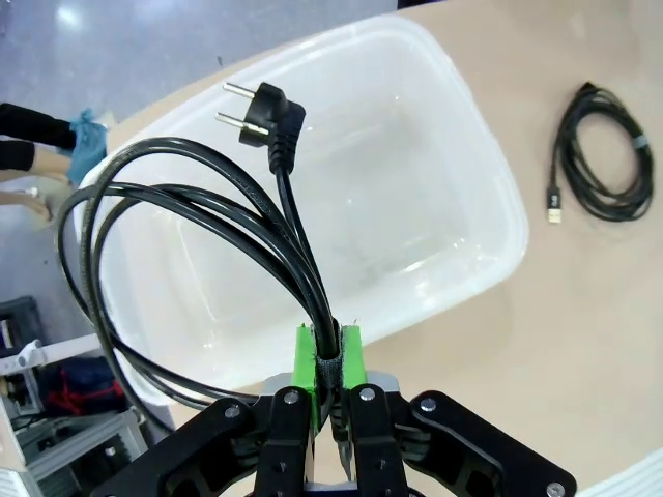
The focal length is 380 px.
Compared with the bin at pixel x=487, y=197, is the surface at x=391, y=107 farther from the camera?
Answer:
yes
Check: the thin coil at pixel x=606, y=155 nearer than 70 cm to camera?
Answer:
yes
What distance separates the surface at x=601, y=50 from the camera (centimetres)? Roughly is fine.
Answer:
About 31 cm from the camera.
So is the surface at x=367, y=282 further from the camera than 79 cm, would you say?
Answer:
no
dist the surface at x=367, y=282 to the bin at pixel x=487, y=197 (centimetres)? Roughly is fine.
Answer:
~14 cm
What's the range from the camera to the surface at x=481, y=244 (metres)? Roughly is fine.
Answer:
It's 0.34 m away.
